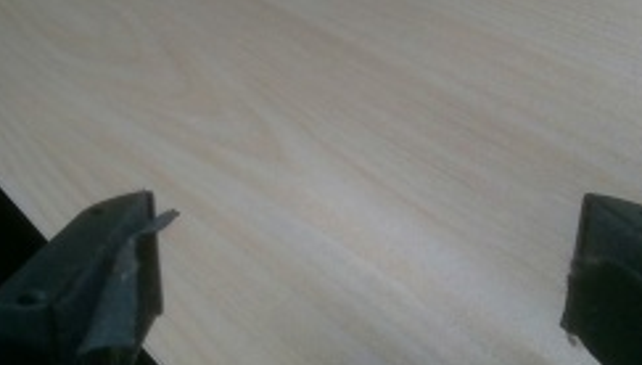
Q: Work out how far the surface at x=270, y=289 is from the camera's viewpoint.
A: From the lens, the surface at x=270, y=289 is about 148 mm away.
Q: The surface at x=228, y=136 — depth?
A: The surface at x=228, y=136 is at a depth of 178 mm.
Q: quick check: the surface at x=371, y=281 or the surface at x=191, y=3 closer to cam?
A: Of the surface at x=371, y=281 and the surface at x=191, y=3, the shallower in depth is the surface at x=371, y=281.
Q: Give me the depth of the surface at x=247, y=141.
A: In camera coordinates, the surface at x=247, y=141 has a depth of 176 mm.
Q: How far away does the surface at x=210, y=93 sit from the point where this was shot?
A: The camera's distance to the surface at x=210, y=93 comes out to 190 mm.
